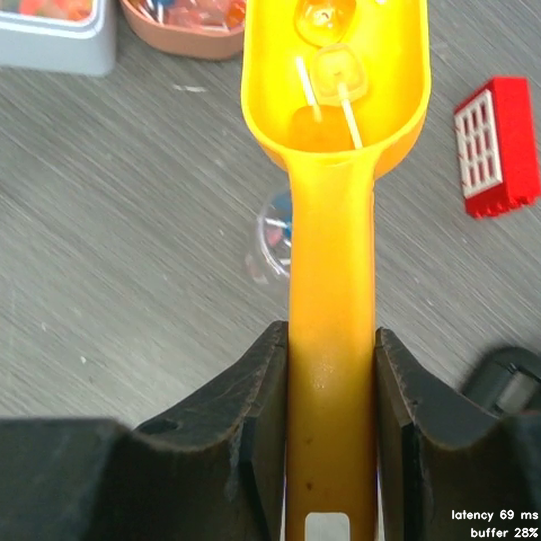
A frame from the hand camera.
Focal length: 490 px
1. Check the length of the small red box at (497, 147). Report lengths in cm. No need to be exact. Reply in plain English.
At full length, the small red box at (497, 147) measures close to 10cm.
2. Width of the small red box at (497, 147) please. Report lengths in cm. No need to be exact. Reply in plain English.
The width of the small red box at (497, 147) is 7cm.
